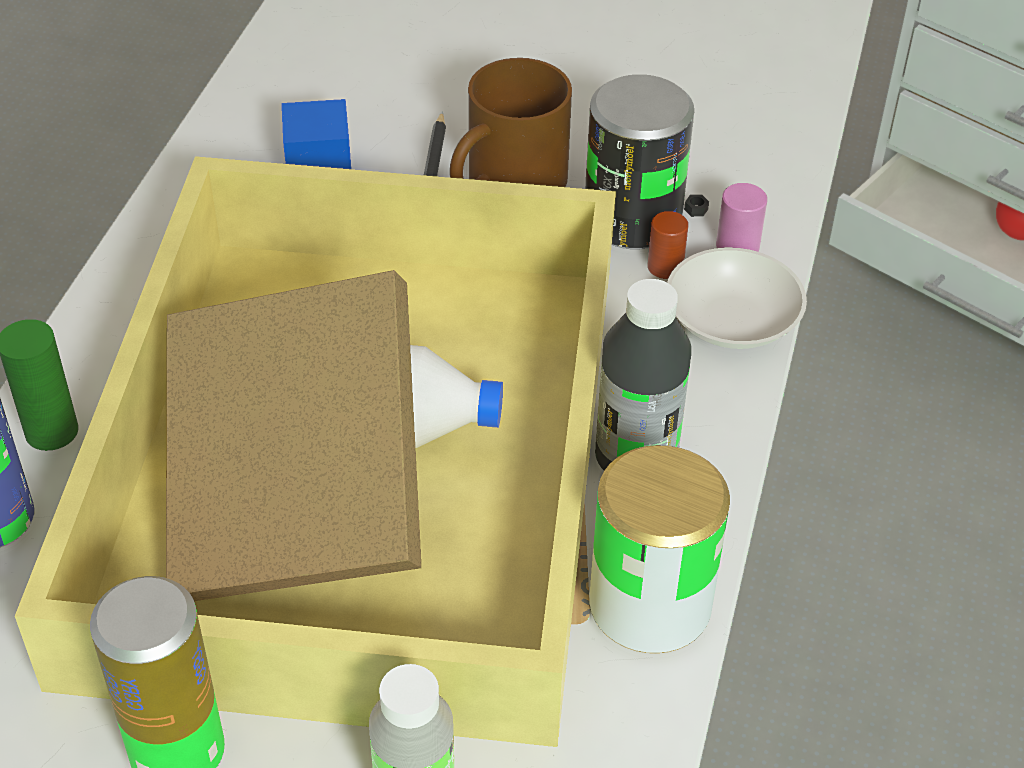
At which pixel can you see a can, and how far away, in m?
[158, 674], 0.822 m

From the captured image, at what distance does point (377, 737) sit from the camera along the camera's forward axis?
84.7 centimetres

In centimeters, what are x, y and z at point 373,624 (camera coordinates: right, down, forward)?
(-8.3, 14.4, 98.2)

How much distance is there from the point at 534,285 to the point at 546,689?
0.38m

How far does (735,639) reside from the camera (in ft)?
6.68

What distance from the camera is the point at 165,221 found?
1.23 metres

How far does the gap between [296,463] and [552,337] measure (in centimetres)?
25.0

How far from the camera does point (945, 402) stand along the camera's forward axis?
231.6 cm

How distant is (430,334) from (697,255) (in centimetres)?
20.0

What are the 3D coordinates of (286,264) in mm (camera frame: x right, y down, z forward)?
(-165, -87, 1198)

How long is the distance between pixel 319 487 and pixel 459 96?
0.49 metres

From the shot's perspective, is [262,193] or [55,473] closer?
[55,473]

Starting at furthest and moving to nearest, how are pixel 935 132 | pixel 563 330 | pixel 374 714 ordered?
pixel 935 132
pixel 563 330
pixel 374 714

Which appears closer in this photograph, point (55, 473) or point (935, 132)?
point (55, 473)

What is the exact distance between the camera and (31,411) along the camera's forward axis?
3.441 ft

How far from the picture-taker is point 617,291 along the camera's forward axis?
118.7 cm

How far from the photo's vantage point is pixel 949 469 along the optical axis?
2.23 meters

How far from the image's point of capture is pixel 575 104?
1339 millimetres
